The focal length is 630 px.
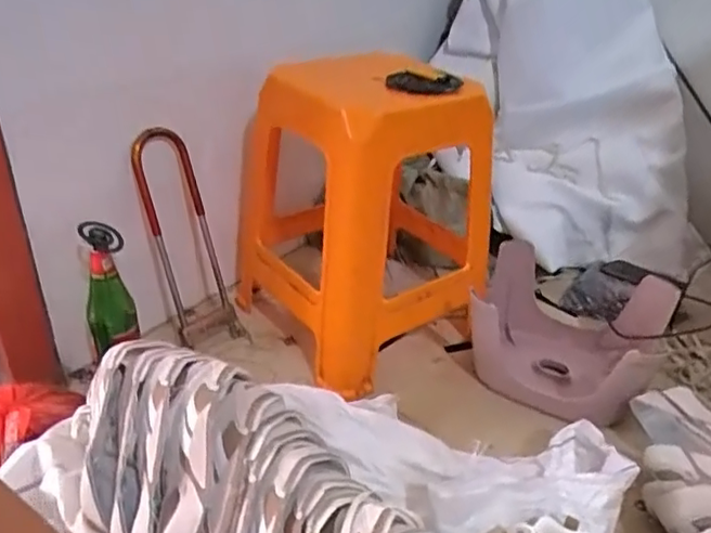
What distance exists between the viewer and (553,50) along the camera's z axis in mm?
1402

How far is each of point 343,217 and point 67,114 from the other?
39.5cm

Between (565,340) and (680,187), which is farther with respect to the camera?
(680,187)

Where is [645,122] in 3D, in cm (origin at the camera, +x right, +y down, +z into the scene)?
(63.2, -31.3, 136.9)

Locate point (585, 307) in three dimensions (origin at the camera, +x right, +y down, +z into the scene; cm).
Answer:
(43.5, 7.7, 118.7)

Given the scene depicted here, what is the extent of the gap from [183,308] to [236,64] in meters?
0.508

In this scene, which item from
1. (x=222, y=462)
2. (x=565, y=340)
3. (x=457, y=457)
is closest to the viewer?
(x=222, y=462)

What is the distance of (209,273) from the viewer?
109.4 cm

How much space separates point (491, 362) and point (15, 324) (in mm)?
778

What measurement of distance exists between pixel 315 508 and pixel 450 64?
1.171 m

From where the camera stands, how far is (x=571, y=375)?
1054mm

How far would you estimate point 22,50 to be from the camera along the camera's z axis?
0.622 meters

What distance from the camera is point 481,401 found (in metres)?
1.031

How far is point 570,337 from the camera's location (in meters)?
1.105

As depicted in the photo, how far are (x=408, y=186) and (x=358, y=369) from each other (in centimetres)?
51.6

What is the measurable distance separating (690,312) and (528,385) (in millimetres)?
382

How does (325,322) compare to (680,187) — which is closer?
(325,322)

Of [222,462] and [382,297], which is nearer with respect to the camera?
[222,462]

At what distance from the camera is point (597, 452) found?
85.2 cm

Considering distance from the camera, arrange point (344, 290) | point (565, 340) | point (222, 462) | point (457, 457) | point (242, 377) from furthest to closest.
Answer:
point (565, 340) > point (344, 290) > point (457, 457) > point (242, 377) > point (222, 462)

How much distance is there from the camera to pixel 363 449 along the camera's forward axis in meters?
0.775

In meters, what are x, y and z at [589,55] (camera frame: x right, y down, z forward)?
(0.515, -0.464, 1.384)

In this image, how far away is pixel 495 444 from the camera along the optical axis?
0.972m
